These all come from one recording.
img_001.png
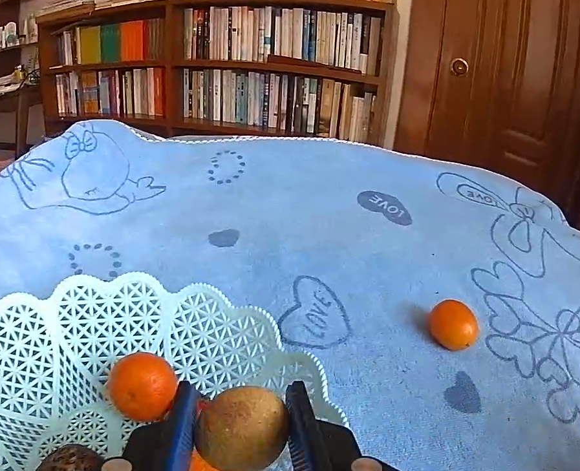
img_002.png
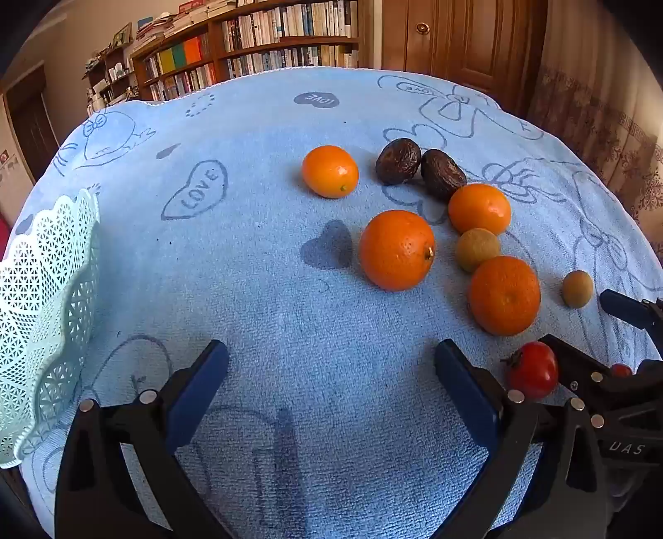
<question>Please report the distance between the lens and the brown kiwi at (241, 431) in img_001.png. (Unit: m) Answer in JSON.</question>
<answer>{"estimate_m": 0.097}</answer>
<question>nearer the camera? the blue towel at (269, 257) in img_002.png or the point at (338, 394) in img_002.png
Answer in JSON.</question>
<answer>{"estimate": "point at (338, 394) in img_002.png"}</answer>
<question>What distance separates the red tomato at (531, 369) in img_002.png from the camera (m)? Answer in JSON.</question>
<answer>{"estimate_m": 0.079}</answer>
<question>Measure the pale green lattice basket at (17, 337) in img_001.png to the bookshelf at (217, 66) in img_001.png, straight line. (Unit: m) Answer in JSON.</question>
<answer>{"estimate_m": 1.430}</answer>
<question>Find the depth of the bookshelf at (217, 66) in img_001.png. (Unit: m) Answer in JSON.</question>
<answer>{"estimate_m": 1.423}</answer>
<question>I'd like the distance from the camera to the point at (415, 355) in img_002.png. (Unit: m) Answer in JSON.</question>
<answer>{"estimate_m": 0.108}</answer>
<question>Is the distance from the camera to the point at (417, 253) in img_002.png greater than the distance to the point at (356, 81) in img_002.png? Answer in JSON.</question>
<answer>{"estimate": false}</answer>
